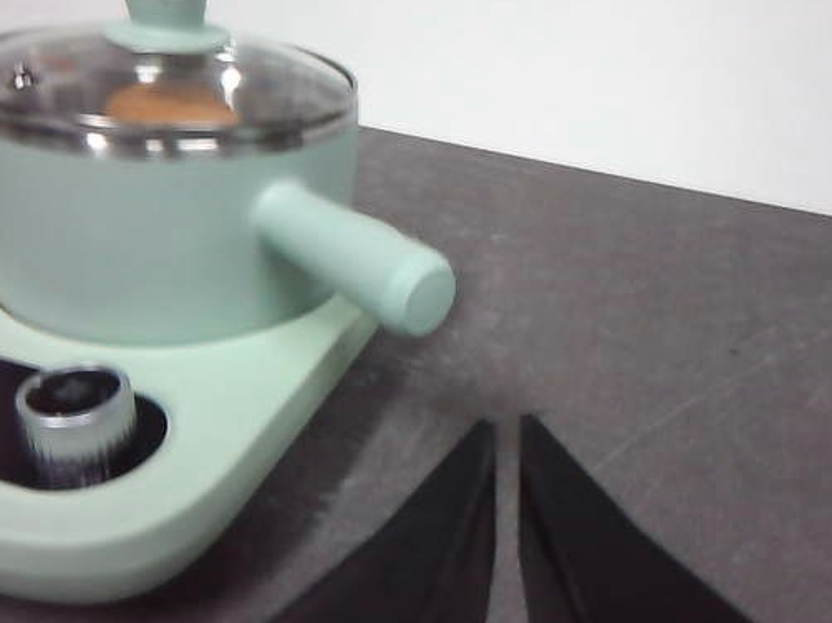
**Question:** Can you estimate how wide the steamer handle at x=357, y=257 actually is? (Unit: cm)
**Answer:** It's about 3.0 cm across.

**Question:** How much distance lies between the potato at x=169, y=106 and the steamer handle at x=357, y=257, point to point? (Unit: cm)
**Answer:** Straight line: 9.0 cm.

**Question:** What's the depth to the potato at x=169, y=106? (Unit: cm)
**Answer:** 27.2 cm.

